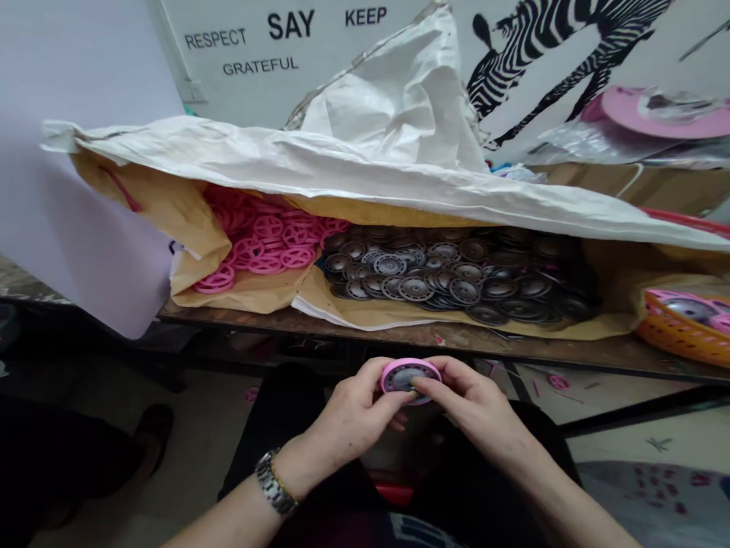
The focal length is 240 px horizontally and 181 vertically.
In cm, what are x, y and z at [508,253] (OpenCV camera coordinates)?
(24.7, -4.7, 46.0)

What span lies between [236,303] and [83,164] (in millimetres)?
286

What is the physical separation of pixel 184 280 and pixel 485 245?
1.772ft

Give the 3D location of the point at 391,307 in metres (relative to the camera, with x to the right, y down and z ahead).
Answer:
(0.042, 0.073, 0.403)

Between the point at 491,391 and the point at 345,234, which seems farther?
the point at 345,234

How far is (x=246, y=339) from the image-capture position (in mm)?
982

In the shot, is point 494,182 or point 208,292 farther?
point 208,292

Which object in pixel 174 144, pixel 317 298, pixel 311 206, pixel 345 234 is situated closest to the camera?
pixel 174 144

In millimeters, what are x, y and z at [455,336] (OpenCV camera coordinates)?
(128, 120, 368)

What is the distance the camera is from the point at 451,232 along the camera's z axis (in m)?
0.491

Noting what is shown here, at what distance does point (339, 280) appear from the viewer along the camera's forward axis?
0.461m

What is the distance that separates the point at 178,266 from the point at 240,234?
191mm

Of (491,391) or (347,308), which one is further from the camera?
(347,308)

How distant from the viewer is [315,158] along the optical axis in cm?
25.3

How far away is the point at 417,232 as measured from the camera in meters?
0.514

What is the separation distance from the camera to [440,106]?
1.887 feet

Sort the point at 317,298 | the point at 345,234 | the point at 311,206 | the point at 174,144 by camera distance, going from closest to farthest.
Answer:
the point at 174,144 < the point at 317,298 < the point at 311,206 < the point at 345,234

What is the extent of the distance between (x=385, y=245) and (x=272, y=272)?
23.3 centimetres

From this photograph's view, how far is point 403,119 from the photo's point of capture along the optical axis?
1.869 feet

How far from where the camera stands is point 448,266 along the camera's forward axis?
45.7cm

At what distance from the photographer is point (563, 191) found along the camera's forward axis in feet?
0.935

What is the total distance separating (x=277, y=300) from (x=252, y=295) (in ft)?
0.149

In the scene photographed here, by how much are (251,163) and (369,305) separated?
0.305 metres
